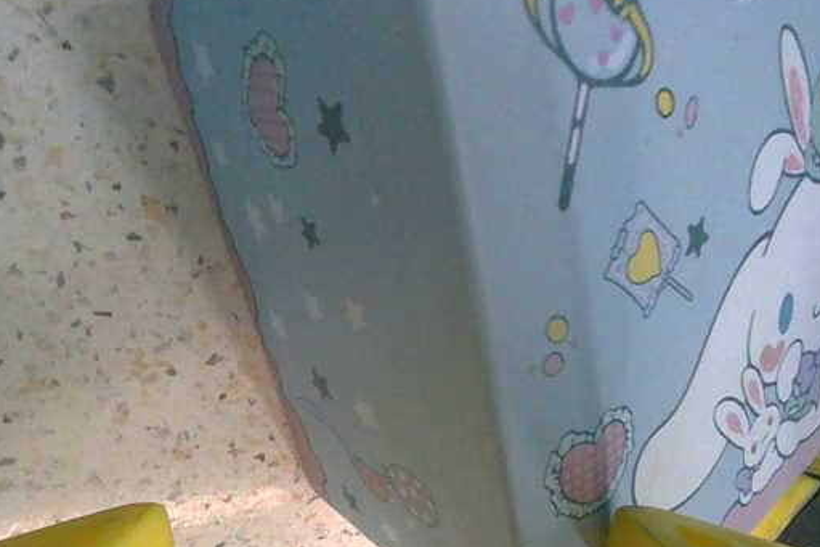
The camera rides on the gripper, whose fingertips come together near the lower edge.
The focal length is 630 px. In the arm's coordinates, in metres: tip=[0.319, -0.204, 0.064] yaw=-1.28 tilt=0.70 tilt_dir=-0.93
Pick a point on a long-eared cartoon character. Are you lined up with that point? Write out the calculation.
Long-eared cartoon character: at (801, 321)
Going straight down, the gripper lands at: (232, 419)
Offset right in the image: about 0.077 m
Offset up in the image: about 0.025 m
Image right, in the arm's axes = (cos(yaw), sin(yaw)) = (cos(-1.28), sin(-1.28)) = (0.287, -0.958)
Image up, in the arm's axes = (-sin(yaw), cos(yaw)) = (0.958, 0.287)
Move = offset right * image right + offset up * image up = 0.077 * (0.287, -0.958) + 0.025 * (0.958, 0.287) = (0.046, -0.067) m
Goal = tip + move = (0.319, -0.204) + (0.046, -0.067) = (0.365, -0.271) m
Length of the move = sqrt(0.046^2 + (-0.067)^2) = 0.081 m
Lined up (within 0.02 m)? 0.081 >= 0.02, so no
